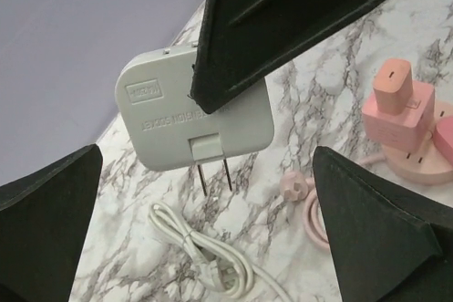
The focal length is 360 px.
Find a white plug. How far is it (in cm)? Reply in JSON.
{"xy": [174, 136], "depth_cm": 16.0}
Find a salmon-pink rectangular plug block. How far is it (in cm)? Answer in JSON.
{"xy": [398, 109], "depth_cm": 37.3}
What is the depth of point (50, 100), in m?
0.63
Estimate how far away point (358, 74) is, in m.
0.54
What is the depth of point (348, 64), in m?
0.56
